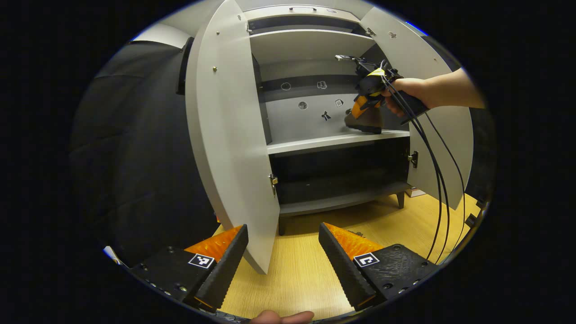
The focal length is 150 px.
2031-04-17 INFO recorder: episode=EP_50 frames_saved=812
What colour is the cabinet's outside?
Light grey or white

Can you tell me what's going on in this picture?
A hand reaches in from the right with a black and orange gripper device, holding a dark item at the shelf of an open cabinet, while another gripper's jaws show at the bottom.

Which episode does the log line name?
The log line names episode EP_50.

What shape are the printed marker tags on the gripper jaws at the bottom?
The marker tags are square.

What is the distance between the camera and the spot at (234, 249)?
Estimated at 9.5 cm.

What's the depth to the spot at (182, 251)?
Close to 6.2 cm.

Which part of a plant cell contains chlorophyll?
The chloroplasts

